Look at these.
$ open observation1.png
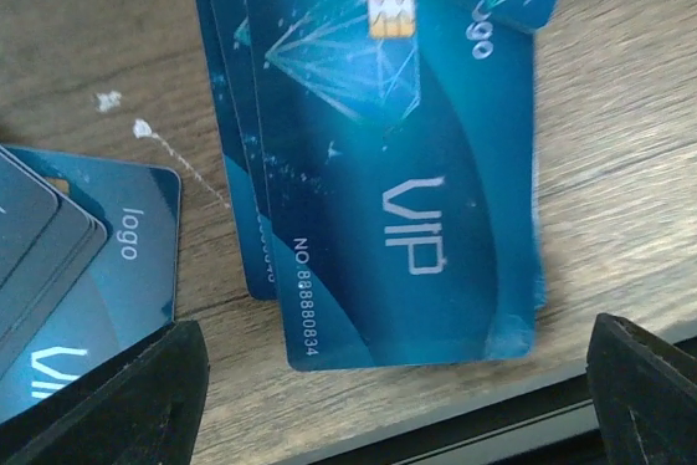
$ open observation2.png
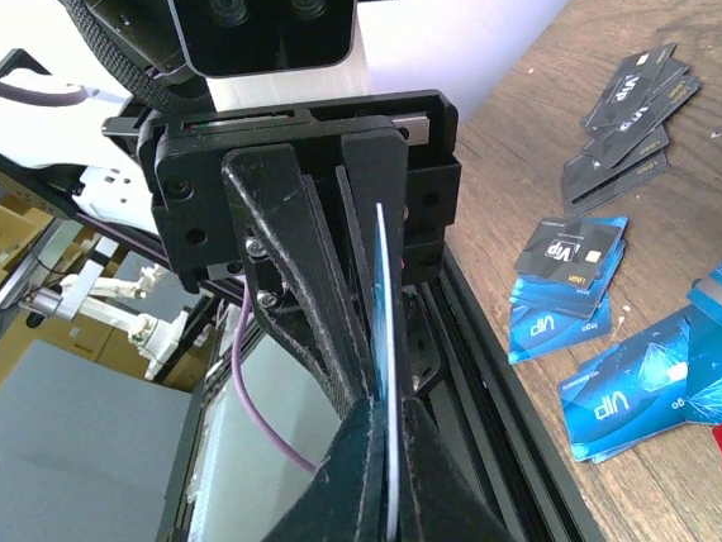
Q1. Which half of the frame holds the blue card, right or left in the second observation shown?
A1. right

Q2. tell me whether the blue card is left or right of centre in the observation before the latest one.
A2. left

